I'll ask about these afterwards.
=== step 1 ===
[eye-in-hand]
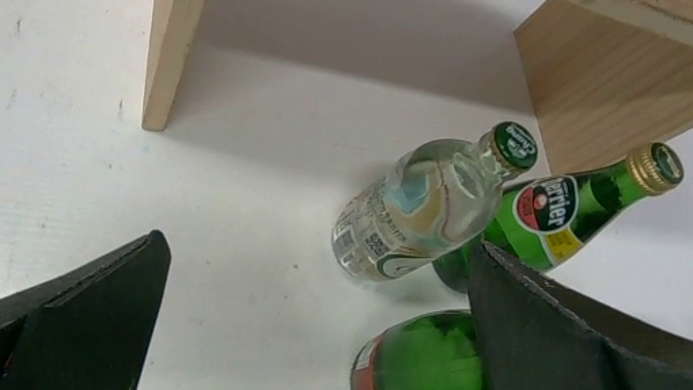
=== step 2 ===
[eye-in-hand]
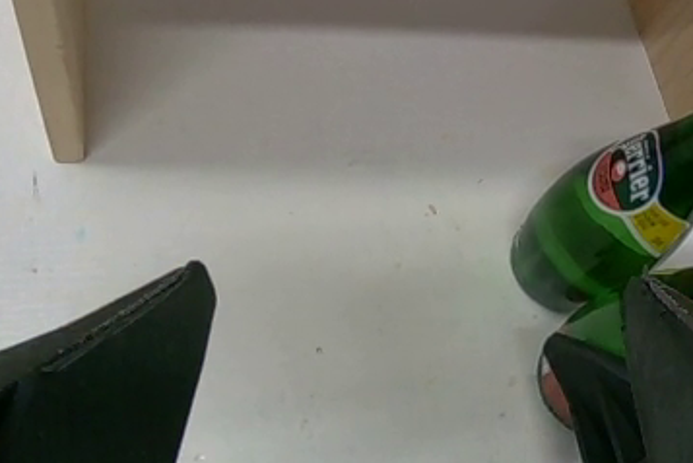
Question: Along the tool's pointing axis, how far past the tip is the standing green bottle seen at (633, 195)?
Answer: 13.7 centimeters

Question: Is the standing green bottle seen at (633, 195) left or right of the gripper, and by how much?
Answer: 8.8 centimeters to the right

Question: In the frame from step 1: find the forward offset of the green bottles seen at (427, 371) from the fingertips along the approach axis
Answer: 2.2 centimeters

